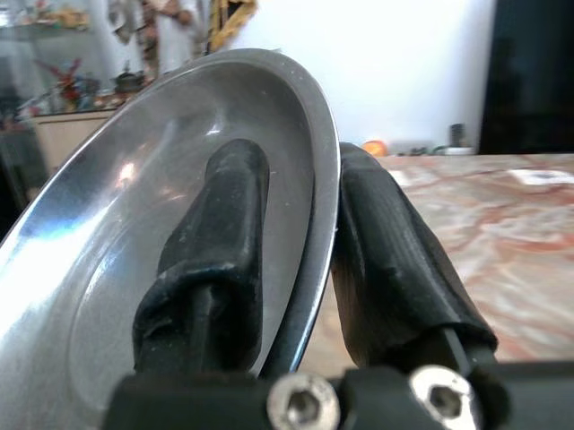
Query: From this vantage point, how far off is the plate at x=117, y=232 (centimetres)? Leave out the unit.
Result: 19.6
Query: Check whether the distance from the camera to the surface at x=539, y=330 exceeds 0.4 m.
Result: Nope.
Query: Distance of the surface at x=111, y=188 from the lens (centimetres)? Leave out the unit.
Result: 20.5
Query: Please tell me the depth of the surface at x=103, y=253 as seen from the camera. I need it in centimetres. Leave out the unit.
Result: 19.2
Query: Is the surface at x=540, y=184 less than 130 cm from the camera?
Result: Yep.
